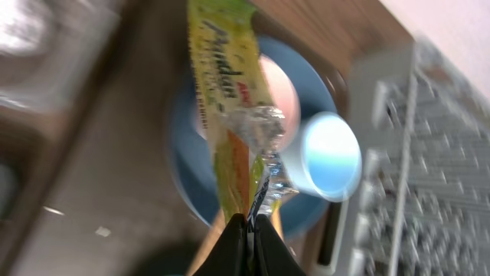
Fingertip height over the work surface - 163 mm.
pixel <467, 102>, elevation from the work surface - 88 mm.
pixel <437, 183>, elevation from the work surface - 30 mm.
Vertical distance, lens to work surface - 247 mm.
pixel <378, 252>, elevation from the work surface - 81 mm.
